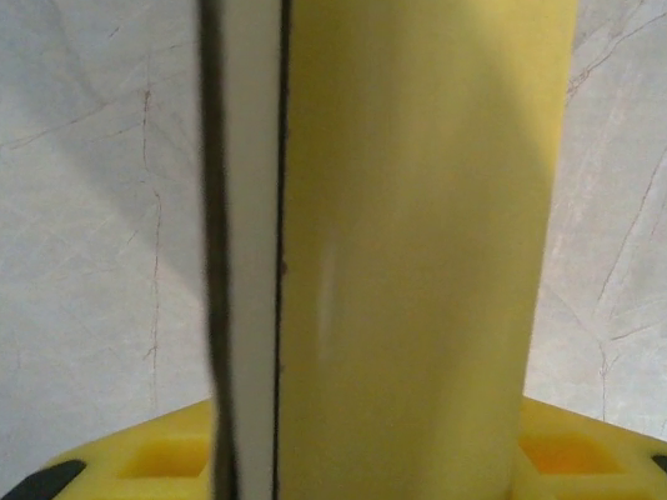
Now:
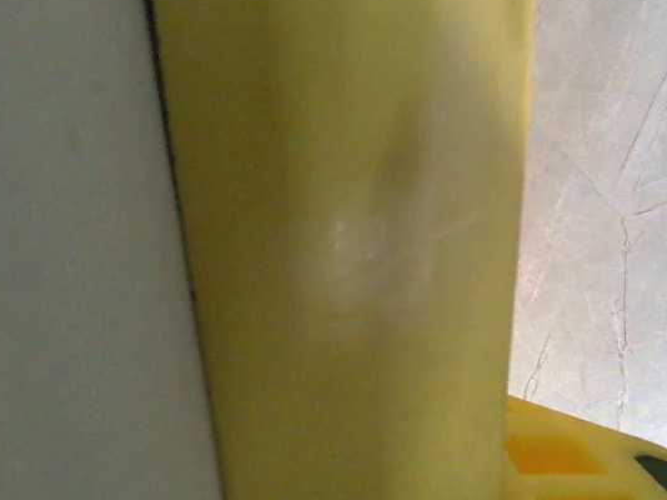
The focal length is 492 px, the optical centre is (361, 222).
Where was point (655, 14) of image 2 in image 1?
[624, 168]
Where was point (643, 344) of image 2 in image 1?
hidden
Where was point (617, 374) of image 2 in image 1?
hidden
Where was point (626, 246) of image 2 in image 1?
[604, 368]
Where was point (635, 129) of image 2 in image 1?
[609, 265]
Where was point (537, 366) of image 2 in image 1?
hidden
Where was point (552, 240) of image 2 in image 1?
[536, 362]
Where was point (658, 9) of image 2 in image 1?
[627, 164]
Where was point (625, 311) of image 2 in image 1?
hidden
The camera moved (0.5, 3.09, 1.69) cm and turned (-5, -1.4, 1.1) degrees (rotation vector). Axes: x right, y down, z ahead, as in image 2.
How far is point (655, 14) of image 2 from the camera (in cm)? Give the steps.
Same point in image 1: (624, 168)
Lens distortion: small
Without the rotation = (624, 168) rotated by (5, 1.4, -1.1) degrees = (642, 118)
Parallax in y = 118 - 14 = 104 px
Pixels from centre = 118 - 222 = -104 px
Depth = (focal length * move down - pixels from centre * move ahead) / parallax = (492 * 3.09 - (-104) * 1.69) / 104 = (1520.28 - (-175.76)) / 104 = 1696.04 / 104 = 16.3 cm
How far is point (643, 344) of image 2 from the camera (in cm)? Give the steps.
Same point in image 1: hidden, so can't triangulate
Estimated depth ≈ 19.3 cm
